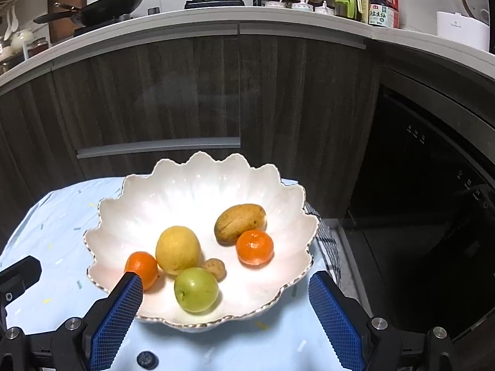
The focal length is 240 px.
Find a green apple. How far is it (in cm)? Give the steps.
Position in the image: (197, 290)
Edge pixels: (191, 267), (201, 312)
Apparent size = √((201 - 191)² + (312 - 267)²) = 46 px
Physical size ≈ 4.8 cm
Distance from the camera = focal length · physical size / apparent size = 240 · 4.8 / 46 = 25.0 cm
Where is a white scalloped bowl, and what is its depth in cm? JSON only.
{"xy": [190, 193], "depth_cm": 38.8}
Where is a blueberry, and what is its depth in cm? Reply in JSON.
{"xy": [147, 360], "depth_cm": 20.2}
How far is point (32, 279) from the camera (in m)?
0.114
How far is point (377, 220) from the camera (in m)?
0.611
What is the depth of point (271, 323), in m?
0.239
